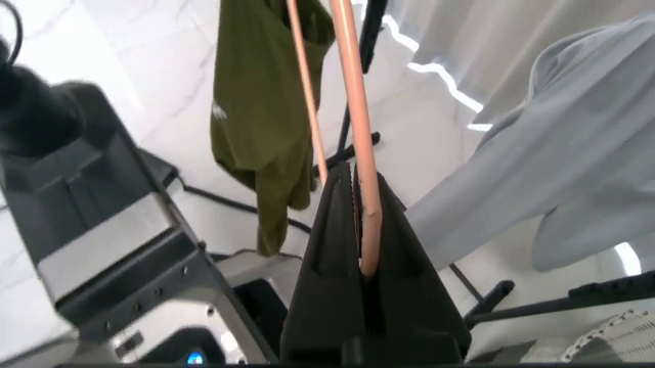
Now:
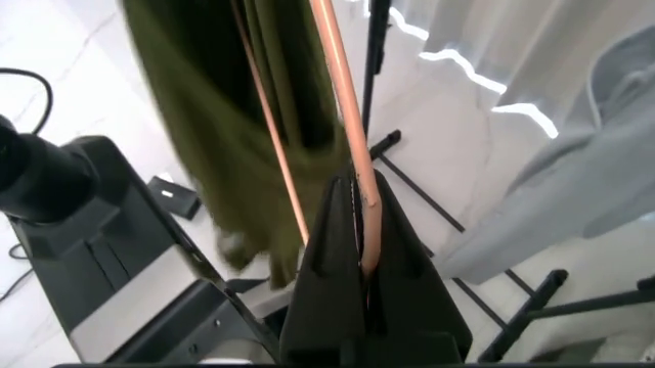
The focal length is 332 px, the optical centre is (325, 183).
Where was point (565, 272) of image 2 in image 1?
[512, 283]
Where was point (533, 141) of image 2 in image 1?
hidden
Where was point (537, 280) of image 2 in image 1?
[486, 288]
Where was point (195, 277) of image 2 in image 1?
[169, 225]
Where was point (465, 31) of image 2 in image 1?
[452, 48]
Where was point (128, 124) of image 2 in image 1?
[109, 87]
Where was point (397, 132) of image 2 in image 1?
[377, 134]
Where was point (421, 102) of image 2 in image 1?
[403, 109]
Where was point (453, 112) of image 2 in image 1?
[432, 123]
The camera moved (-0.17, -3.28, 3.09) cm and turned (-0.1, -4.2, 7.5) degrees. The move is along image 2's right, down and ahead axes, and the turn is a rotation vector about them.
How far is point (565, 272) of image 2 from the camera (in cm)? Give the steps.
Same point in image 1: (512, 283)
Lens distortion: small
With the camera's turn undone = (512, 283) rotated by (0.1, 4.2, -7.5) degrees = (558, 259)
Shift in y = 259 - 272 = -13 px
Pixels from centre = 259 - 183 = 76 px
Depth = (focal length * move down - pixels from centre * move ahead) / shift = (332 * (-3.28) - 76 * 3.09) / (-13) = (-1088.96 - 234.84) / (-13) = -1323.8 / (-13) = 101.8 cm
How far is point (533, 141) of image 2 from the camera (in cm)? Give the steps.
Same point in image 1: hidden, so can't triangulate
Estimated depth ≈ 126.1 cm
